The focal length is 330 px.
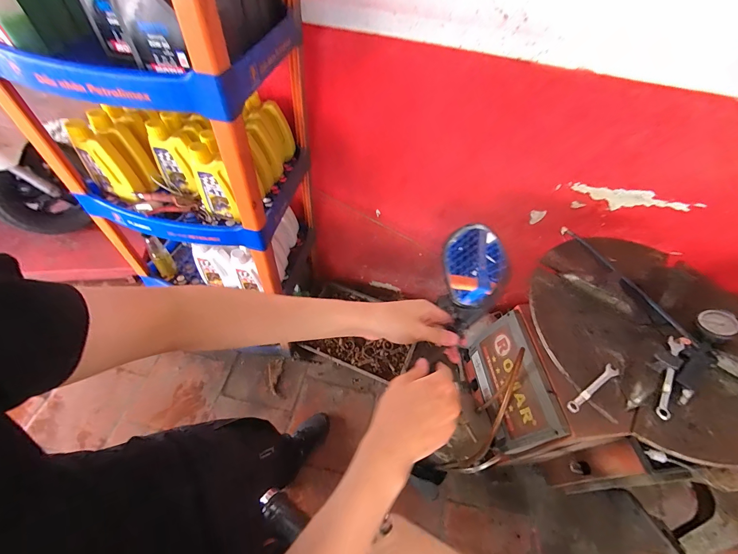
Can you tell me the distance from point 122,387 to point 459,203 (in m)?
1.456

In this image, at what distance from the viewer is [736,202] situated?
920mm

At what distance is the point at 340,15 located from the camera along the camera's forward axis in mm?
801

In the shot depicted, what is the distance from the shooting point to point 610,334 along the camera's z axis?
28.29 inches

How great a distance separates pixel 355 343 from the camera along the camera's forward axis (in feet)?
4.624

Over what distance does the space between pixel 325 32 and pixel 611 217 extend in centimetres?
99.7

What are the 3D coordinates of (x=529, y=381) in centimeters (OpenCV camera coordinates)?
(43.4, 28.4, 88.6)

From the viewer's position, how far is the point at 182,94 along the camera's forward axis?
562 mm

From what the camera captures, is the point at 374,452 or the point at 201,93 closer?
the point at 374,452

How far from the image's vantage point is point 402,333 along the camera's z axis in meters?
0.409

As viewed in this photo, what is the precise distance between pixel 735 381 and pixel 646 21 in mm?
760

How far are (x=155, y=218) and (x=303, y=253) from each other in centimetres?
60.1

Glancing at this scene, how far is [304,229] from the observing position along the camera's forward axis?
1.356m

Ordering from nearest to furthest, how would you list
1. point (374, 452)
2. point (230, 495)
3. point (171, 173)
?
1. point (374, 452)
2. point (230, 495)
3. point (171, 173)

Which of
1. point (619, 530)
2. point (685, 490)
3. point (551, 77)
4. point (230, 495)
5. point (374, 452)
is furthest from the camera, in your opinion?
point (685, 490)

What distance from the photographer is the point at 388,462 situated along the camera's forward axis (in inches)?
11.96

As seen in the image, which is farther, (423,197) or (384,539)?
(423,197)

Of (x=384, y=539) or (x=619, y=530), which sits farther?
(x=619, y=530)

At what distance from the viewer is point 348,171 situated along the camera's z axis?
117.7 centimetres

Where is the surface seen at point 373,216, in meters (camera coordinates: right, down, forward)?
(0.016, -0.235, 1.281)

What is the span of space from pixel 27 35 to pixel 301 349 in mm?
1151

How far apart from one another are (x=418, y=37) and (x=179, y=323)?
81.5 cm

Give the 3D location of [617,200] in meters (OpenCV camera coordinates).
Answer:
(0.746, -0.231, 0.982)
